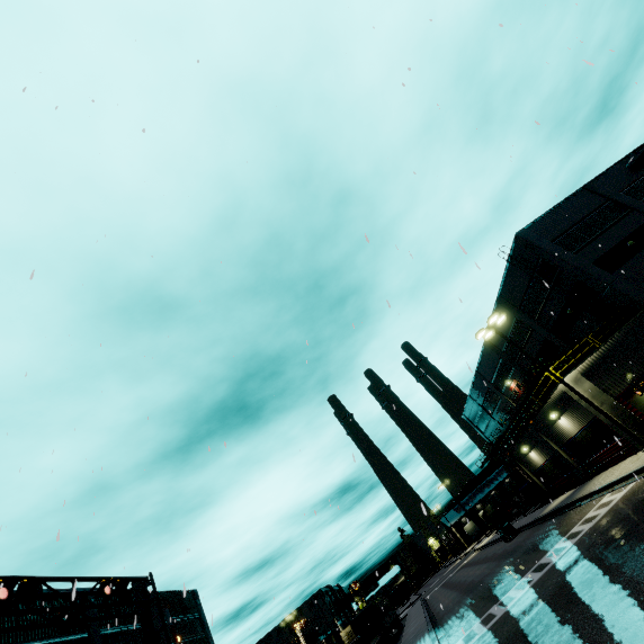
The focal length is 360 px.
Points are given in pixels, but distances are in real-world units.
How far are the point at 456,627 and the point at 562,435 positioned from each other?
14.3 metres

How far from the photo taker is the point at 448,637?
18.0 m

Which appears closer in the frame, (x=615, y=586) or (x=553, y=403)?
(x=615, y=586)

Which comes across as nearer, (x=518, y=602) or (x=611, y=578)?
(x=611, y=578)

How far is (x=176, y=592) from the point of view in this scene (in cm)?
3684

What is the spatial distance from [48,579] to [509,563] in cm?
2469

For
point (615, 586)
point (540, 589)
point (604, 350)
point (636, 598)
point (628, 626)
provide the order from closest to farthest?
point (628, 626)
point (636, 598)
point (615, 586)
point (540, 589)
point (604, 350)

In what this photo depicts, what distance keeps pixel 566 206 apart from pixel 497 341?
51.8ft

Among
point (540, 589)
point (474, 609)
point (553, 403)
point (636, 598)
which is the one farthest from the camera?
point (553, 403)

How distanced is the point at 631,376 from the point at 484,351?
2748 centimetres

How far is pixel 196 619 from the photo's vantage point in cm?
3736

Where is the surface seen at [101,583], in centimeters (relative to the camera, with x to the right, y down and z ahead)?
(-787, 938, 1311)

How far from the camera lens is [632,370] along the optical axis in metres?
16.3

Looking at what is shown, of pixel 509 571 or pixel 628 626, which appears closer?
pixel 628 626

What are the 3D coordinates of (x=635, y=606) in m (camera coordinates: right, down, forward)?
(6.18, 5.59, 7.02)

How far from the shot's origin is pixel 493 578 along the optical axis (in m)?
22.9

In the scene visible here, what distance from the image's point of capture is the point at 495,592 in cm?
1846

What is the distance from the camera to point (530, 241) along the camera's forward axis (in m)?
27.9

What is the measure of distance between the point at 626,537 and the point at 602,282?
1969 centimetres

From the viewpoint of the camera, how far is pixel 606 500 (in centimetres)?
1690

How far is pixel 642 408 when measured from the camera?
19945mm

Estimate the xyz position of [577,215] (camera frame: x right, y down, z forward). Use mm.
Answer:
(20622, -8594, 28674)

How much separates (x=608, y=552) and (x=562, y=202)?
27907 millimetres
